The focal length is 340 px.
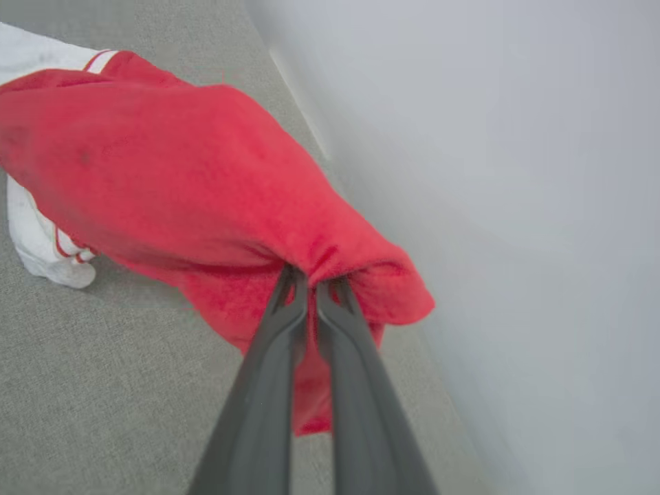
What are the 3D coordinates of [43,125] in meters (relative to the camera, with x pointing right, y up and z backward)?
(-0.147, 0.063, -0.159)

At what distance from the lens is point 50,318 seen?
21.5 centimetres

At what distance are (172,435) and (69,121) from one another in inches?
8.20

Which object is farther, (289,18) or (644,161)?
(289,18)

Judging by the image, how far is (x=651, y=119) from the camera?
0.29m

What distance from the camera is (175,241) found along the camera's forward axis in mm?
129

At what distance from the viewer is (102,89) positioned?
164 millimetres

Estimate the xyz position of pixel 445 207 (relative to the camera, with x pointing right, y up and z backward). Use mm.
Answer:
(161, 55, -477)

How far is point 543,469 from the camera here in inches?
19.80

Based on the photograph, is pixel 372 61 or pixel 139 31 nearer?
pixel 139 31

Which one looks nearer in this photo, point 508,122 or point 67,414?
point 67,414

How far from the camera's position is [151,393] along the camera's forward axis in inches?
8.99

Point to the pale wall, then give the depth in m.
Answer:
(558, 205), 0.370 m

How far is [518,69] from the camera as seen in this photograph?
0.35 meters

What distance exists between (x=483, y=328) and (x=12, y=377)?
0.53 metres

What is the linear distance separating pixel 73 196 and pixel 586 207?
431 millimetres

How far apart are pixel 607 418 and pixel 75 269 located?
571 mm

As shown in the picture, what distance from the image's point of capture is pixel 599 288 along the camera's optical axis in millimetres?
368
